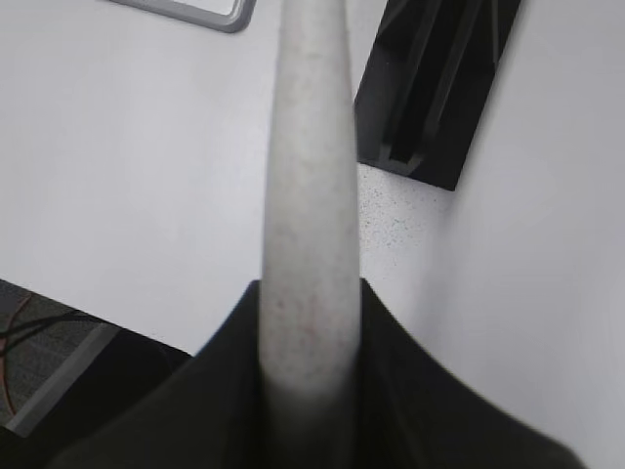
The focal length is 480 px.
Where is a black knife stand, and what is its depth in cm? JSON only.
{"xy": [430, 88], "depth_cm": 18.7}
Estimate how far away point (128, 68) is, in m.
0.339
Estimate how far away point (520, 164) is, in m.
0.301
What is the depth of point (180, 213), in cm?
33.4
